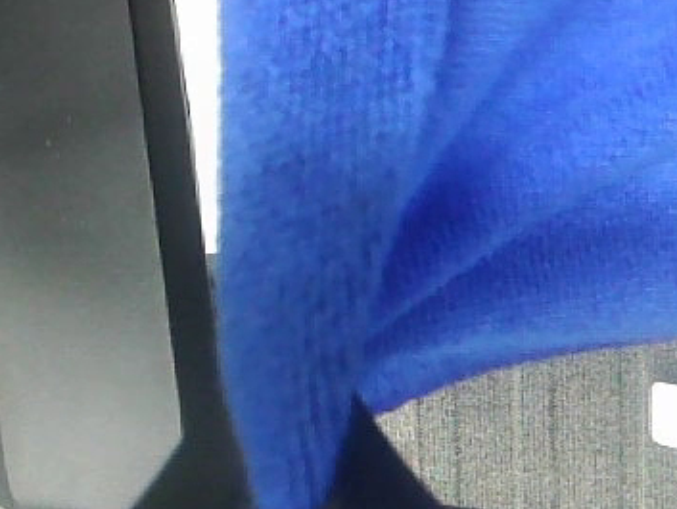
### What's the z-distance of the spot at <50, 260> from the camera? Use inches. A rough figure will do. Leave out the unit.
11

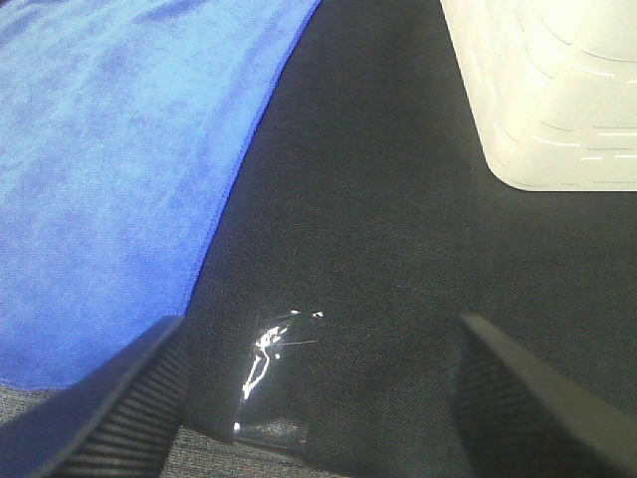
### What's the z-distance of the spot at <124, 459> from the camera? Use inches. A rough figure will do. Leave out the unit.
3

